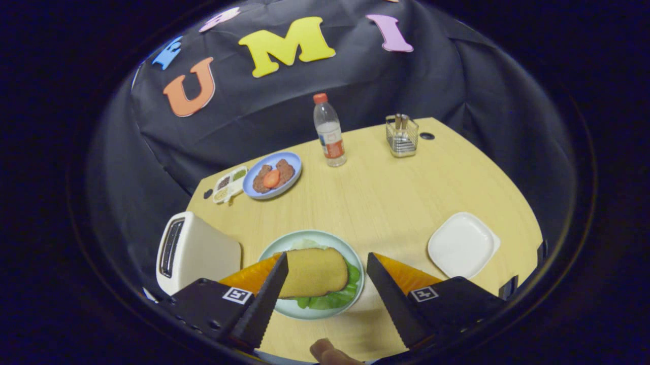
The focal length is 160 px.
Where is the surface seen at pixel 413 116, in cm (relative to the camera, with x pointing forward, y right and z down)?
(70.1, 43.7, -41.5)

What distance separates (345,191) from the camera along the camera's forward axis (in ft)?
1.289

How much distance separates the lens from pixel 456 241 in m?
0.212

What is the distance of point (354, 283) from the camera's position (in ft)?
0.692

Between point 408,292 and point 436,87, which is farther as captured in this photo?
point 436,87

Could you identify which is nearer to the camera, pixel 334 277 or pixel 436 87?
pixel 334 277

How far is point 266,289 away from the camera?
79 mm

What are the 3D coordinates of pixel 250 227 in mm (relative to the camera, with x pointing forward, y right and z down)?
(368, -201, 121)

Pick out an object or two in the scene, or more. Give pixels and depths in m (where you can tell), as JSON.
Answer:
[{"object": "white toaster", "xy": [195, 252]}, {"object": "small seasoning tray", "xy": [229, 184], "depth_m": 0.512}, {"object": "pale green plate", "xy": [304, 239], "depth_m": 0.295}, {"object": "wire cutlery holder", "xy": [401, 135]}, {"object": "water bottle", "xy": [329, 131]}, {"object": "blue plate", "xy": [292, 180], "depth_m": 0.431}]

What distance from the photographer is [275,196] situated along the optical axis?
43.5 cm

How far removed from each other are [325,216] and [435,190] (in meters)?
0.267

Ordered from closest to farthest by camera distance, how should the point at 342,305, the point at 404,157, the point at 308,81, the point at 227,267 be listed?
the point at 342,305
the point at 227,267
the point at 404,157
the point at 308,81

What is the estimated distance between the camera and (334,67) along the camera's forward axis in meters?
0.496

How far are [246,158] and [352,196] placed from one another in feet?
2.025

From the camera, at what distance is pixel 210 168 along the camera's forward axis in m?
0.698

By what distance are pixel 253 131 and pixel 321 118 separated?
0.455m

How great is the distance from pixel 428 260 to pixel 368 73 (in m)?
0.772

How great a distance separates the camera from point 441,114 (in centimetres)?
67.1
